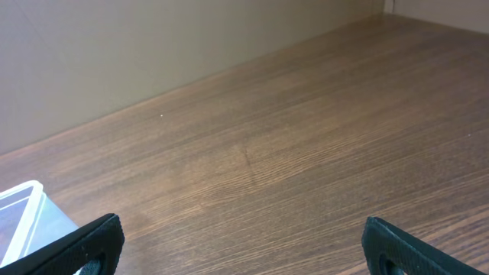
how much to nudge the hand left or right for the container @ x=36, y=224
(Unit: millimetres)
Left 189mm
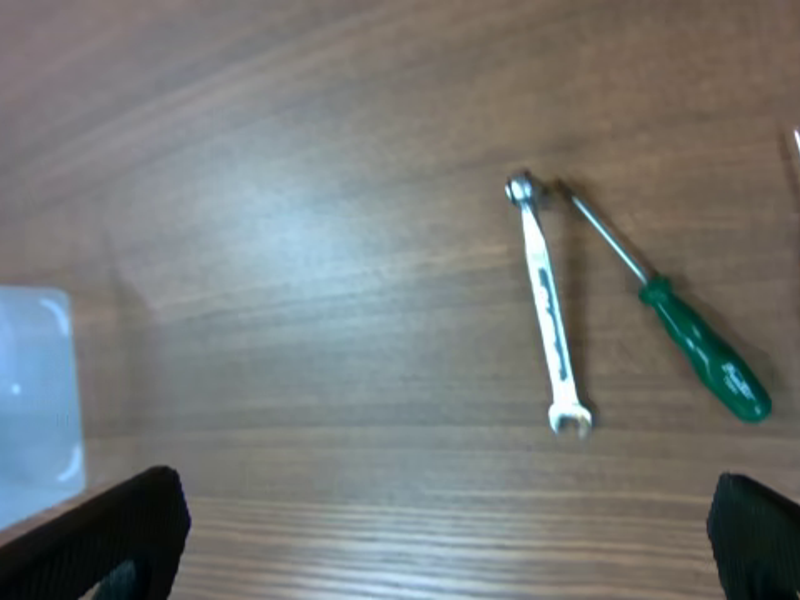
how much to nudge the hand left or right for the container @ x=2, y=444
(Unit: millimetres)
Left 302mm
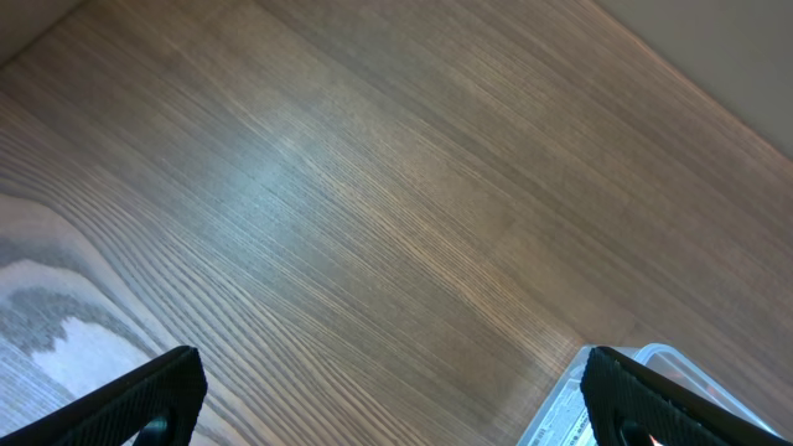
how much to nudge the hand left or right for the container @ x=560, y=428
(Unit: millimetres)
Right 154mm
